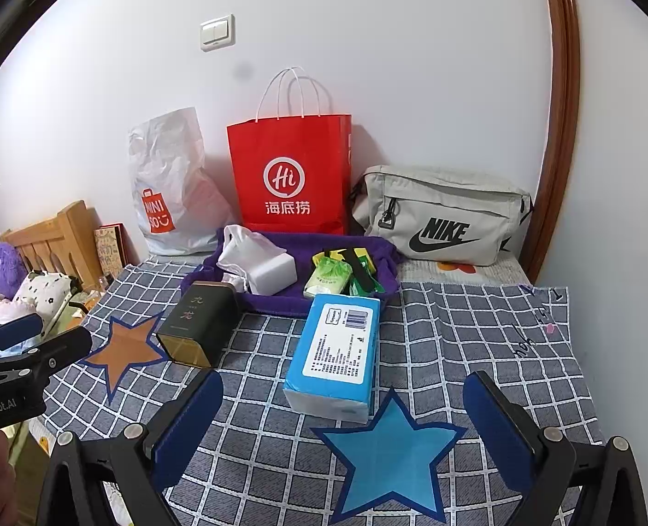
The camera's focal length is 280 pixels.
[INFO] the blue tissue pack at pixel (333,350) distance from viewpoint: 30 cm.
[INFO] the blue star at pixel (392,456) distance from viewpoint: 24 cm.
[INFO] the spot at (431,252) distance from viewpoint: 54 cm.
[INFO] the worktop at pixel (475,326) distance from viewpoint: 40 cm.
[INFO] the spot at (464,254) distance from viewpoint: 52 cm.
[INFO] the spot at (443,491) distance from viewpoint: 19 cm.
